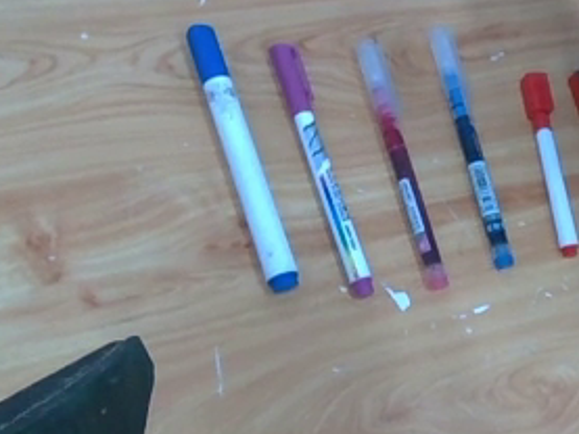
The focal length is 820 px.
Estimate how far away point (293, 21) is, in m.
0.442
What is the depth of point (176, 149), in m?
0.402
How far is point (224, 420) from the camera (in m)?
0.365
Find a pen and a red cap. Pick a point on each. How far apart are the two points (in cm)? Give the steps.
Pen: at (287, 63), depth: about 42.1 cm
Red cap: at (538, 101), depth: about 44.7 cm
Offset across the image: about 13.5 cm
Depth offset = 44.7 - 42.1 = 2.6 cm
Total distance = sqrt(offset across the image^2 + depth offset^2) = sqrt(13.5^2 + 2.6^2) = 13.7 cm
